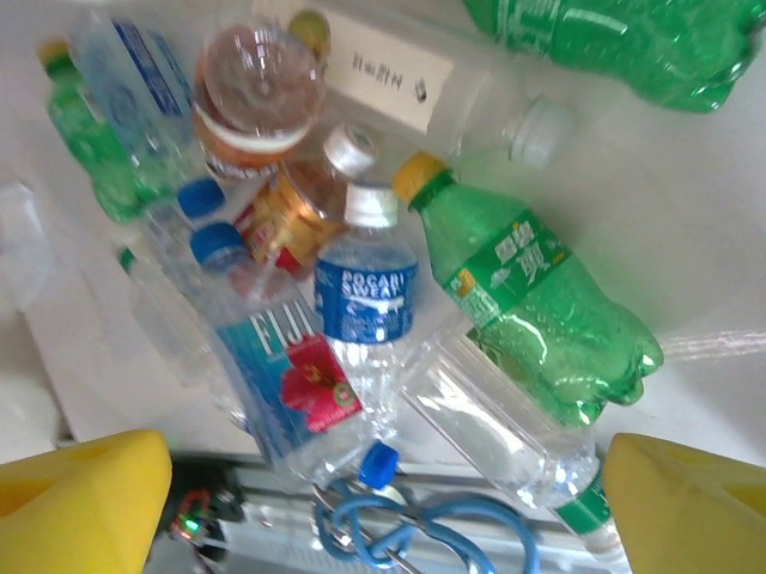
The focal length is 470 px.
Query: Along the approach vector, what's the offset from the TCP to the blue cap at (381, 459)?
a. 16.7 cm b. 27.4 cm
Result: a.
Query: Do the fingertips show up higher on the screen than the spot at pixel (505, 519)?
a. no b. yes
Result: b.
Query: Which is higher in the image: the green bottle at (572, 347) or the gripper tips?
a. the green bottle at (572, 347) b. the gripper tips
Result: a.
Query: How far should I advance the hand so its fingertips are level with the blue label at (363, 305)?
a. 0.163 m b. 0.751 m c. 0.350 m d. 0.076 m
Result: a.
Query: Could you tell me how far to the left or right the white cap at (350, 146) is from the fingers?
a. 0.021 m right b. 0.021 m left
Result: b.
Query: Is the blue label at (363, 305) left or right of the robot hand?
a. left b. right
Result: a.
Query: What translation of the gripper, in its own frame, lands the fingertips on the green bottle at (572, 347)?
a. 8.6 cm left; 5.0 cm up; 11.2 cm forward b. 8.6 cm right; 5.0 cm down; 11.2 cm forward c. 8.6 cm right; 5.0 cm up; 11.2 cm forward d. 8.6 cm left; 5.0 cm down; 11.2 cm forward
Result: b.
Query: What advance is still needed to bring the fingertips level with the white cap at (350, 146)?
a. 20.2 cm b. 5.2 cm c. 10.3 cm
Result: a.
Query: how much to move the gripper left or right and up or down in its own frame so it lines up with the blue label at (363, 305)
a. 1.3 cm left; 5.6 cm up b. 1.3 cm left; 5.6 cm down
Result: b.
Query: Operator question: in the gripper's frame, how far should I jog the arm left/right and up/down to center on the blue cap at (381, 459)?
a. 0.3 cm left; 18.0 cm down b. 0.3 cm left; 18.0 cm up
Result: a.
